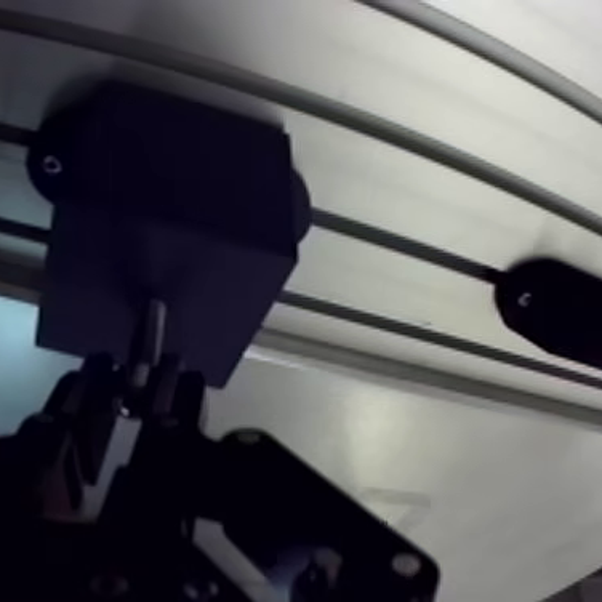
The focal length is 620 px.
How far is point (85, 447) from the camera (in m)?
0.142
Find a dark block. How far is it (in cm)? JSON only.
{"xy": [175, 189], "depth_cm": 18.7}
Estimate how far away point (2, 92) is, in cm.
21.6
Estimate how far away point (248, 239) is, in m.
0.185
